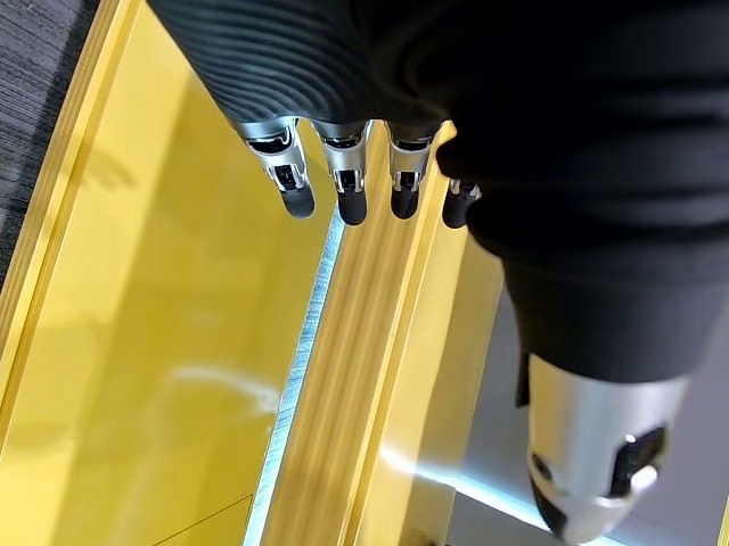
Q1. The point at (x=54, y=162) to the point at (x=533, y=418), how far, in cm?
A1. roughly 32.7 centimeters

Q2. How far is the point at (x=587, y=507) from me, looking through this camera, in cm?
A2. Approximately 7.0 centimeters.

Q3. Calculate the distance from the point at (x=648, y=457) to the point at (x=635, y=479). I need it in cm.
A3. Looks like 0.5 centimeters.

